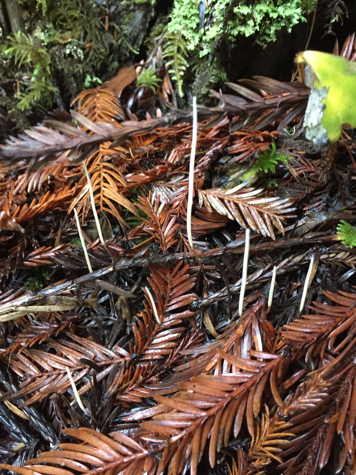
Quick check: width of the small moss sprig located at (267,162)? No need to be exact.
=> 1 cm
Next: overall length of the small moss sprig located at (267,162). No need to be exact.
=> 2 cm
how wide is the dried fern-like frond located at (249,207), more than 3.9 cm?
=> no
